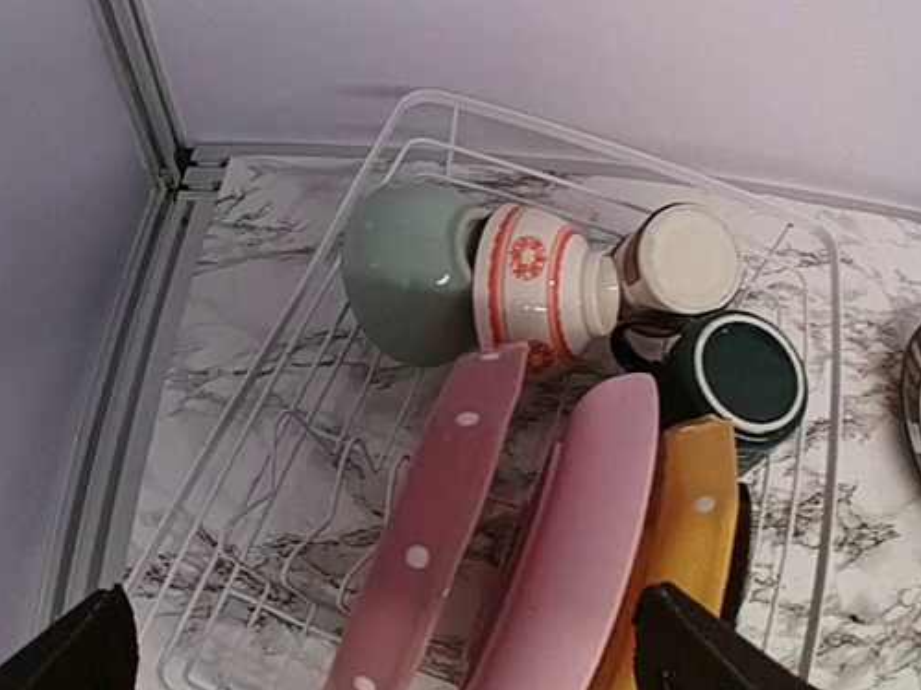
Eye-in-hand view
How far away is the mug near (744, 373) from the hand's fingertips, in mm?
274 mm
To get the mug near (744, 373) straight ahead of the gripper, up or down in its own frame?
down
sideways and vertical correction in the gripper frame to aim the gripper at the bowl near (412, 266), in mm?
right by 18 mm, down by 34 mm
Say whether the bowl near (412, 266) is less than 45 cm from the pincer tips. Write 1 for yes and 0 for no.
1
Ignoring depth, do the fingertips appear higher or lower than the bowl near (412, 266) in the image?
lower
